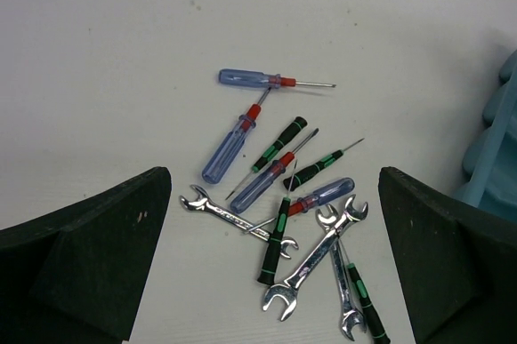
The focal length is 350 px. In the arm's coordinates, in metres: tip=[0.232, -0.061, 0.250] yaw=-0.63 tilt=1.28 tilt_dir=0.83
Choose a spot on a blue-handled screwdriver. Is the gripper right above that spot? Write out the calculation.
Blue-handled screwdriver: pixel (214, 171)
Going straight down, the gripper lands at: (199, 234)
Error right in the picture ≈ 0.009 m
Error up in the picture ≈ 0.068 m
Picture right, in the arm's axes = (cos(yaw), sin(yaw)) = (cos(-0.63), sin(-0.63)) = (0.808, -0.589)
Picture up, in the arm's axes = (-sin(yaw), cos(yaw)) = (0.589, 0.808)
Move = error right × picture right + error up × picture up = 0.009 × (0.808, -0.589) + 0.068 × (0.589, 0.808) = (0.047, 0.050) m
Goal = tip + move = (0.232, -0.061) + (0.047, 0.050) = (0.279, -0.011) m
Length of the move = √(0.047² + 0.050²) = 0.069 m
Lined up (within 0.02 m)? 0.069 ≥ 0.02, so no
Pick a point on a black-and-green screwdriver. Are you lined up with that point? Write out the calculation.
Black-and-green screwdriver: pixel (291, 131)
Going straight down, the gripper lands at: (199, 234)
Error right in the picture ≈ 0.104 m
Error up in the picture ≈ 0.131 m
Picture right, in the arm's axes = (cos(yaw), sin(yaw)) = (cos(-0.63), sin(-0.63)) = (0.808, -0.589)
Picture up, in the arm's axes = (-sin(yaw), cos(yaw)) = (0.589, 0.808)
Move = error right × picture right + error up × picture up = 0.104 × (0.808, -0.589) + 0.131 × (0.589, 0.808) = (0.161, 0.045) m
Goal = tip + move = (0.232, -0.061) + (0.161, 0.045) = (0.393, -0.016) m
Length of the move = √(0.161² + 0.045²) = 0.167 m
Lined up (within 0.02 m)? 0.167 ≥ 0.02, so no
